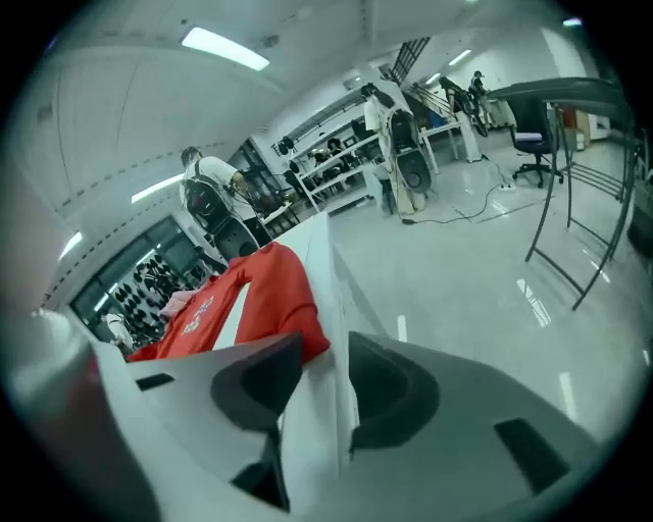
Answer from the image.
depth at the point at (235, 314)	245 millimeters
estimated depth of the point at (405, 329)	790 millimeters
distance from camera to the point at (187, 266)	3444 millimeters
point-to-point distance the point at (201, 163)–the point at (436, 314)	1951 millimeters
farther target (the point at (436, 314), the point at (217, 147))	the point at (217, 147)
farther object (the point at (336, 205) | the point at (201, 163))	the point at (336, 205)
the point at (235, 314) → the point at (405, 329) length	891 millimeters
